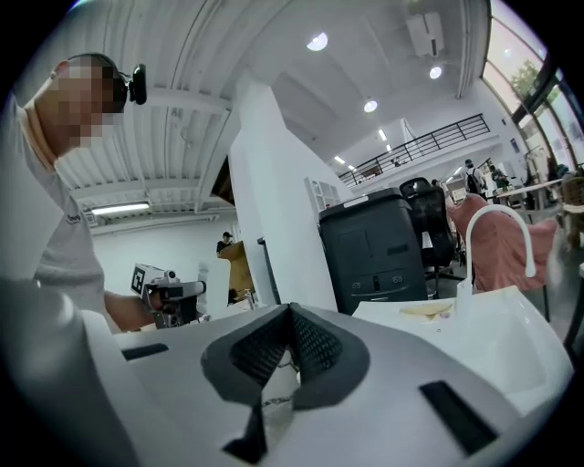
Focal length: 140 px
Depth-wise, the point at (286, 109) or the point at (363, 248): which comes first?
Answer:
the point at (363, 248)
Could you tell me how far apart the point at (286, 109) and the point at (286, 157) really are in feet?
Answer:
~13.5 feet
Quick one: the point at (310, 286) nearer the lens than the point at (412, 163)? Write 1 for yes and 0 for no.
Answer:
1
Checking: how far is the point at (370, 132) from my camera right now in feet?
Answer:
~15.2 feet
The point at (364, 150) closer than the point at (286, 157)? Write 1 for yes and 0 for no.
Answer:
0
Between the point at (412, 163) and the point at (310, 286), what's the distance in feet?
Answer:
~21.1 feet
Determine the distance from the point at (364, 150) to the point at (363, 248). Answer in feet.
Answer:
~22.5 feet
